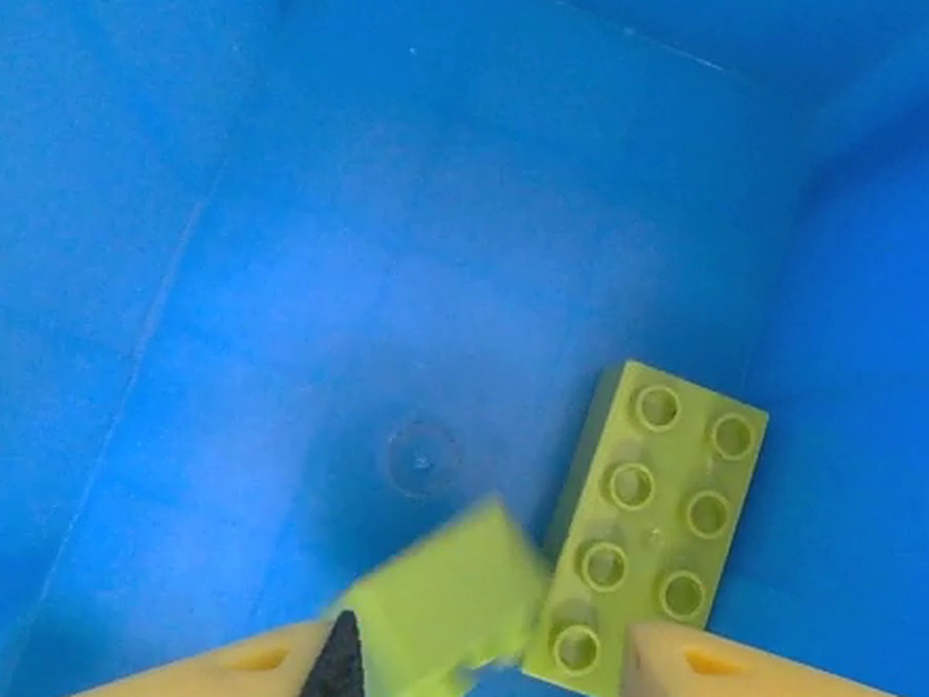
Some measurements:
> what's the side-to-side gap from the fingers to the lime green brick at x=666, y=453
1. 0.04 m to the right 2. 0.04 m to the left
1
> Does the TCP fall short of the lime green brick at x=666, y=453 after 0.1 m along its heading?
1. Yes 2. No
2
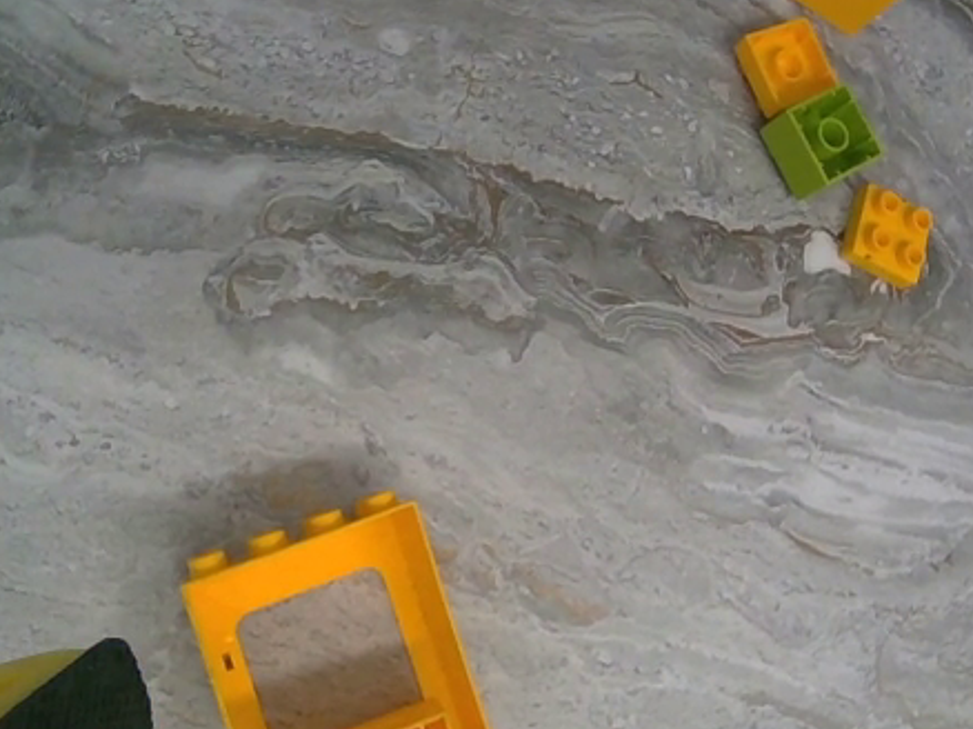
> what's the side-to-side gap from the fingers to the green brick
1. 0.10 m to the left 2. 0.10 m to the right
2
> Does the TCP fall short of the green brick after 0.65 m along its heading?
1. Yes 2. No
2
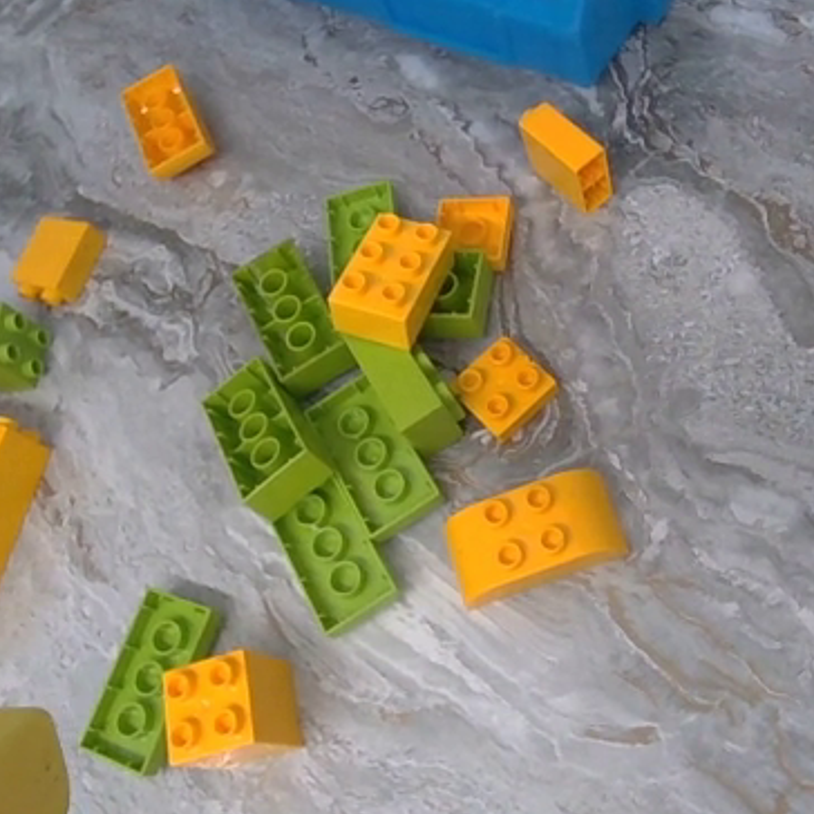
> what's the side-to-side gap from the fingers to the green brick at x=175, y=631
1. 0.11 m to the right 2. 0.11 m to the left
2
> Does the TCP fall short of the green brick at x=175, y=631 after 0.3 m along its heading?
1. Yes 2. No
2
